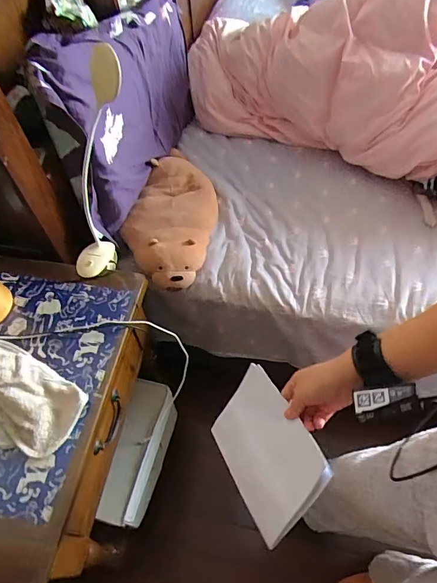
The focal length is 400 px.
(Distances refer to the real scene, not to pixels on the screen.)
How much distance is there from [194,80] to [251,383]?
973 mm

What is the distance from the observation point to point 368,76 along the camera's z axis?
1.05m

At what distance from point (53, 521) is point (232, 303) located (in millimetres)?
574

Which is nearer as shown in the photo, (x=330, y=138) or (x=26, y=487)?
(x=26, y=487)

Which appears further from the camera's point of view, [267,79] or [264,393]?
[267,79]

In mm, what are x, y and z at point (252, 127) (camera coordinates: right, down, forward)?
(104, -492, 1227)

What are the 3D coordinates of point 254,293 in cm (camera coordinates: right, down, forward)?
(8.7, 0.6, 96.1)

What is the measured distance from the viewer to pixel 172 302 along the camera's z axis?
104.0cm

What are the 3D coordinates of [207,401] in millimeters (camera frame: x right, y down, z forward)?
(-36, 379, 1364)

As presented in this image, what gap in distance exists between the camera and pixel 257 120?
1.22 meters

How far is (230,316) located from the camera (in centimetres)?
102.7

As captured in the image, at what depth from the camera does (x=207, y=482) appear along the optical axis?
128.7cm

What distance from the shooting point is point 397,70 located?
1.04 metres

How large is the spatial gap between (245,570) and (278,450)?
0.91 meters

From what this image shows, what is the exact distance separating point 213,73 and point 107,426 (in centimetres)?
101.9

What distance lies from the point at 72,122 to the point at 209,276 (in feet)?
1.43

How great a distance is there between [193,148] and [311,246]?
1.532 feet

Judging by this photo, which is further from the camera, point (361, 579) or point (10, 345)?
point (361, 579)

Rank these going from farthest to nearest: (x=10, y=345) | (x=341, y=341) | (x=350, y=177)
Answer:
1. (x=350, y=177)
2. (x=341, y=341)
3. (x=10, y=345)

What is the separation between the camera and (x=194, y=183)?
1060mm

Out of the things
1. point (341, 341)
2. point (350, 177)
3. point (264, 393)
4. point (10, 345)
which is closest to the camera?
point (264, 393)

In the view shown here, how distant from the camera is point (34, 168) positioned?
81.0 centimetres

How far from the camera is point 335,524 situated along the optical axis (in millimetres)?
956
